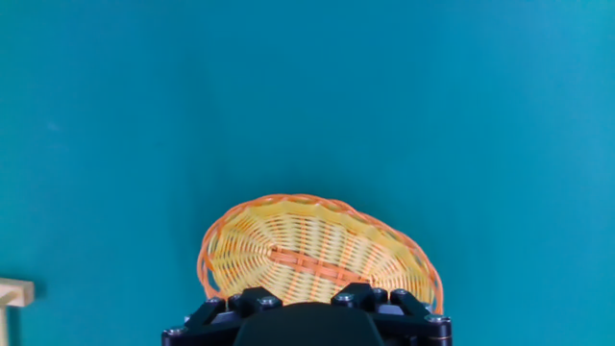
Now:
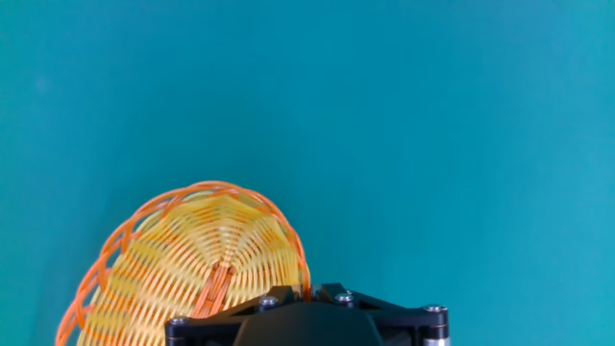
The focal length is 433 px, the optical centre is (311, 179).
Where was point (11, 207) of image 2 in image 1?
[71, 218]
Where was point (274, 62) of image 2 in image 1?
[200, 47]
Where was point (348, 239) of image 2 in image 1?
[306, 160]
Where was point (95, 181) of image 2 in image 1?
[116, 181]
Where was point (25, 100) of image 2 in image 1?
[45, 143]
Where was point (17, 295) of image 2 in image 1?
[102, 273]
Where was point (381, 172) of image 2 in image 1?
[311, 101]
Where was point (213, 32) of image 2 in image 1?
[147, 41]
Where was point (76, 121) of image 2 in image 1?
[84, 145]
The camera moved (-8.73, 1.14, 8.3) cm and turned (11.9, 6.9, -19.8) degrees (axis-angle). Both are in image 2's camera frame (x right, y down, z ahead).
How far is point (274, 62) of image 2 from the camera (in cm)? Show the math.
In image 1: (200, 47)
Lens distortion: small
Without the rotation = (200, 47) rotated by (-11.9, -6.9, 19.8) degrees = (186, 99)
Shift in x = 186 - 274 = -88 px
Pixels from centre = 186 - 311 = -125 px
Depth = (focal length * move right - pixels from centre * move ahead) / shift = (433 * (-8.73) - (-125) * 8.3) / (-88) = (-3780.09 - (-1037.5)) / (-88) = -2742.59 / (-88) = 31.2 cm
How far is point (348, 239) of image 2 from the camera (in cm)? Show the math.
In image 1: (306, 160)
Lens distortion: small
Without the rotation = (306, 160) rotated by (-11.9, -6.9, 19.8) degrees = (245, 239)
Shift in x = 245 - 348 = -103 px
Pixels from centre = 245 - 311 = -66 px
Depth = (focal length * move right - pixels from centre * move ahead) / shift = (433 * (-8.73) - (-66) * 8.3) / (-103) = (-3780.09 - (-547.8)) / (-103) = -3232.29 / (-103) = 31.4 cm
